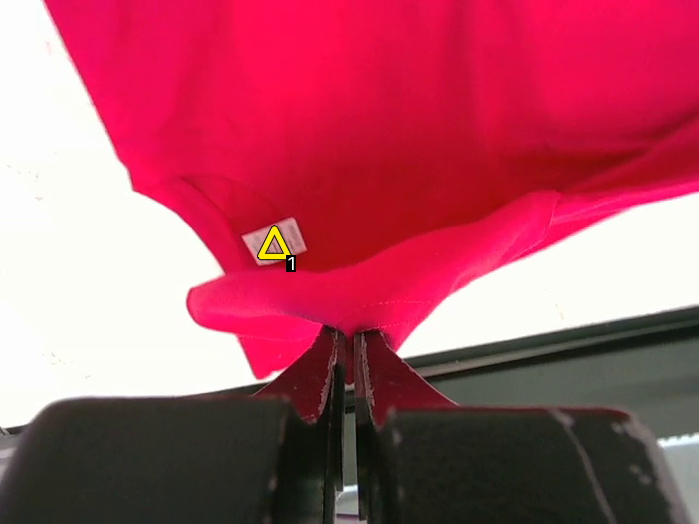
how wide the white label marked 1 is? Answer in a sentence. For the white label marked 1, the width is 2.7 cm.
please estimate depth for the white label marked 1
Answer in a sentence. By my estimate, the white label marked 1 is 30.3 cm from the camera.
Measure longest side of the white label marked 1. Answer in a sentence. Measured along its longest side, the white label marked 1 is about 4.0 cm.
